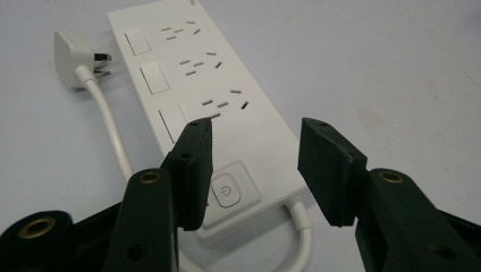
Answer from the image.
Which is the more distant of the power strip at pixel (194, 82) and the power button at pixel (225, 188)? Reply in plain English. Between the power strip at pixel (194, 82) and the power button at pixel (225, 188), the one lying at greater depth is the power strip.
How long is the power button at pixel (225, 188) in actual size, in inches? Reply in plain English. Along its longest axis, the power button at pixel (225, 188) measures 0.7 in.
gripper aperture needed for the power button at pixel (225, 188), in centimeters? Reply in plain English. The width of the power button at pixel (225, 188) is 1.3 cm.
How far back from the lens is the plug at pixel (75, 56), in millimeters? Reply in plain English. The plug at pixel (75, 56) appears at a camera distance of 178 mm.
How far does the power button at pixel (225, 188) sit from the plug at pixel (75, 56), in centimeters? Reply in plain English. Going straight from the plug at pixel (75, 56) to the power button at pixel (225, 188) covers 14.6 cm.
